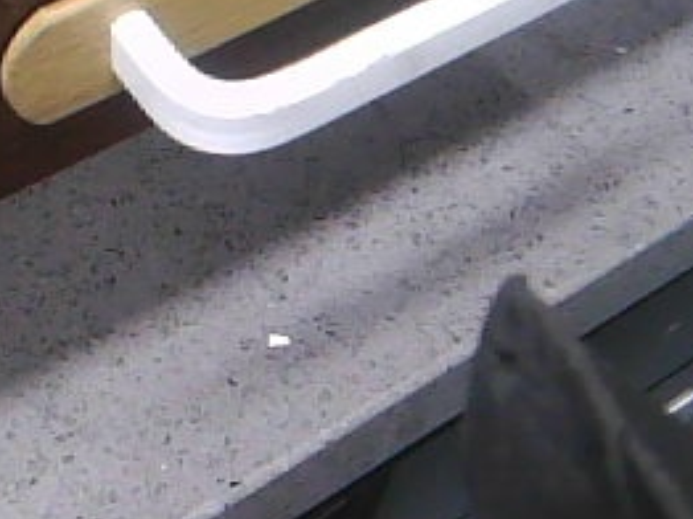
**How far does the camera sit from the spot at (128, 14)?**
approx. 0.213m

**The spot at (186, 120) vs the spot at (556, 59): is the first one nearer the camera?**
yep

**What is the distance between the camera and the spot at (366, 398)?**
approx. 0.350m

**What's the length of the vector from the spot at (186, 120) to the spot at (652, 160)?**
approx. 0.222m

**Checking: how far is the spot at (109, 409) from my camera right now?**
approx. 0.340m

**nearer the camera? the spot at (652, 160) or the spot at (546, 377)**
the spot at (546, 377)

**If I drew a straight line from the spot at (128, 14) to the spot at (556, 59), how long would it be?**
approx. 0.232m

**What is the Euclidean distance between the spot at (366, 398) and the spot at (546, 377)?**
approx. 0.247m

